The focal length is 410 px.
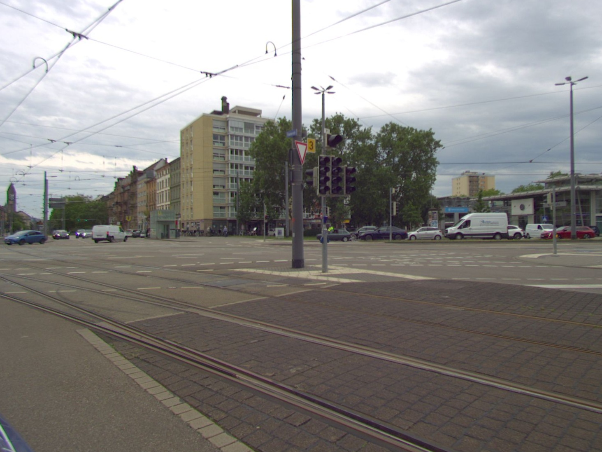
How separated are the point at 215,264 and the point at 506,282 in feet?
33.9

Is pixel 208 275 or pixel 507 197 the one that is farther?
pixel 507 197

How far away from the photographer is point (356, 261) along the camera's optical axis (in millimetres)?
16102

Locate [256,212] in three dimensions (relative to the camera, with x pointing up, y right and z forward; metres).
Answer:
(2.28, -7.66, 72.46)

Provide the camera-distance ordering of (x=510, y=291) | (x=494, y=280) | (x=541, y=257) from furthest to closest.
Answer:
(x=541, y=257) > (x=494, y=280) > (x=510, y=291)

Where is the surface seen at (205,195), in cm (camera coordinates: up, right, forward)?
(561, -1802, 7870)

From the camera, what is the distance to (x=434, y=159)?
229ft

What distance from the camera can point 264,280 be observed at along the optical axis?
11.1 m

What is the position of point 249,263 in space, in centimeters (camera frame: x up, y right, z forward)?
(-136, -194, 1582)

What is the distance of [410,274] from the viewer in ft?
36.8

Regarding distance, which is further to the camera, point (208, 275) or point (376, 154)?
point (376, 154)

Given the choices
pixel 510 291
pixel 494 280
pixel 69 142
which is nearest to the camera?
pixel 510 291

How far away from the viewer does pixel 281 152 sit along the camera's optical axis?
64172 millimetres

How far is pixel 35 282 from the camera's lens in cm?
1141

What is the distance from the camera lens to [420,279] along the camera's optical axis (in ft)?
33.8

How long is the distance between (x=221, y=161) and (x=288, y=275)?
235 ft

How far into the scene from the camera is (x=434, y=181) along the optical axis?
64.2 metres

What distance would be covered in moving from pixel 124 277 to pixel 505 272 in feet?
36.5

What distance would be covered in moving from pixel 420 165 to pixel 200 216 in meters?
42.0

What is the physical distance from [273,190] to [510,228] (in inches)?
1566

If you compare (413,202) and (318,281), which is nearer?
(318,281)

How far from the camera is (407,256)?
19.3 m

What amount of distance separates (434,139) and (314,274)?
2393 inches
